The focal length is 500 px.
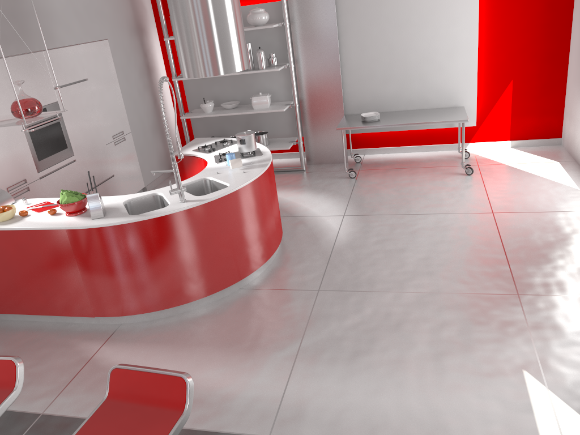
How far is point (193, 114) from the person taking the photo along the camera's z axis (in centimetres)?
694

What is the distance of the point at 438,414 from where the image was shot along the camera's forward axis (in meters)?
2.77

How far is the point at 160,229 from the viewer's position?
3.70 metres

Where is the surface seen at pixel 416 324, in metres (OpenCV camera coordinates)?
(0.89, 0.75, 3.53)

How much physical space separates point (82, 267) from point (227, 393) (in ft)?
4.98

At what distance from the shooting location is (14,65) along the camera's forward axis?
4.76m

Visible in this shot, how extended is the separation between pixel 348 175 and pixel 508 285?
3.09 metres

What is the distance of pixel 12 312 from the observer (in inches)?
164

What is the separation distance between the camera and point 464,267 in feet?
13.6

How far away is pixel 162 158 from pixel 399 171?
3432 millimetres

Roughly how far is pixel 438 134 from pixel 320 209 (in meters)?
2.44

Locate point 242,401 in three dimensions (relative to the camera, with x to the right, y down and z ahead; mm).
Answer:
(-287, 1117, 3043)

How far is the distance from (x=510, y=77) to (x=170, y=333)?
5.34 metres

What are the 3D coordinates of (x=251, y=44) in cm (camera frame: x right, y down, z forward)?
(-49, -220, 638)

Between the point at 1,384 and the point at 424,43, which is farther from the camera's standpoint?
the point at 424,43

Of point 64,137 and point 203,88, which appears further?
point 203,88

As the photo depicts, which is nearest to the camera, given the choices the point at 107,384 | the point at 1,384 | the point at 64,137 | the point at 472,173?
the point at 107,384

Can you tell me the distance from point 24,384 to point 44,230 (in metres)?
1.09

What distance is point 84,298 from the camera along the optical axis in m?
3.91

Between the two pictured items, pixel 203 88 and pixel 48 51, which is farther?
pixel 203 88

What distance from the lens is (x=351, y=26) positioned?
21.0 feet

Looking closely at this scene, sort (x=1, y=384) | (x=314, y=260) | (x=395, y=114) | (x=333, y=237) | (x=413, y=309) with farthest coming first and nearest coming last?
(x=395, y=114), (x=333, y=237), (x=314, y=260), (x=413, y=309), (x=1, y=384)

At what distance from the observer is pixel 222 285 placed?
4.09 meters
